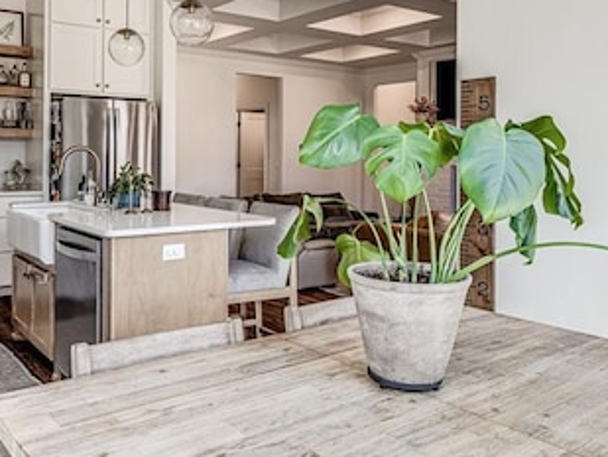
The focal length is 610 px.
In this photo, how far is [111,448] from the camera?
1016 mm

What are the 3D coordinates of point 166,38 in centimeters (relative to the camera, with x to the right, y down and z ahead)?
(-133, -183, 557)

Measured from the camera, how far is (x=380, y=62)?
921cm

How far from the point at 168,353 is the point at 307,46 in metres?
7.18

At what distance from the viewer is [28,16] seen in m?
5.34

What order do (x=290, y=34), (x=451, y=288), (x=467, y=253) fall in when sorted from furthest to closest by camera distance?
(x=290, y=34), (x=467, y=253), (x=451, y=288)

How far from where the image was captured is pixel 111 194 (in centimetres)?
352

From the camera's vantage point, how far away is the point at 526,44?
2797 mm

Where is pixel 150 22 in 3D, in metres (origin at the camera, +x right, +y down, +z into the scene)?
(-1.52, -2.02, 5.67)

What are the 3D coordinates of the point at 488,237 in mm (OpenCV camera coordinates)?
(874, 27, 3071)

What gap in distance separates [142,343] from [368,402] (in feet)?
1.78

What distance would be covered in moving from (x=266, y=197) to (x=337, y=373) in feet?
15.1

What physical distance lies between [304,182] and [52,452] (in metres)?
8.71

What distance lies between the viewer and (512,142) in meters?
1.16

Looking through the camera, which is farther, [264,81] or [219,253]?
[264,81]

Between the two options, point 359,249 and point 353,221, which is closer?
point 359,249

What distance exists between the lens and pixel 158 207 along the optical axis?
347 cm

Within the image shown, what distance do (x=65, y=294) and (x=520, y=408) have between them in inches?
94.6

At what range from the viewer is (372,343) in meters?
1.36

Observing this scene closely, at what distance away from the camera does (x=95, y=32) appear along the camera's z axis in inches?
208

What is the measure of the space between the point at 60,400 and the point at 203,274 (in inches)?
71.7

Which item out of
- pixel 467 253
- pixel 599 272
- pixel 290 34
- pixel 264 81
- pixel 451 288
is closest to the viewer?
pixel 451 288

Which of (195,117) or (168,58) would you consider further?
(195,117)
